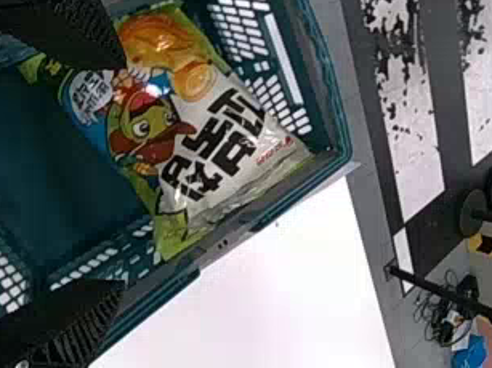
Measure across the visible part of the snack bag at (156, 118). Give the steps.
Physical size ~ 13.5 cm
Endpoints: (107, 156), (227, 64)
Size in pixels = sqrt((227 - 107)**2 + (156 - 64)**2) = 151 px
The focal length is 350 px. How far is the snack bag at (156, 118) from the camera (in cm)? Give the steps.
Depth = focal length * physical size / size in pixels = 350 * 13.5 / 151 = 31.3 cm
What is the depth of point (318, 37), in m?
0.273
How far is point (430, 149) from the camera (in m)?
1.952
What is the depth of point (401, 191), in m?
1.865
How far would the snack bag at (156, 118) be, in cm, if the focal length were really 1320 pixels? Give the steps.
Depth = focal length * physical size / size in pixels = 1320 * 13.5 / 151 = 118.0 cm
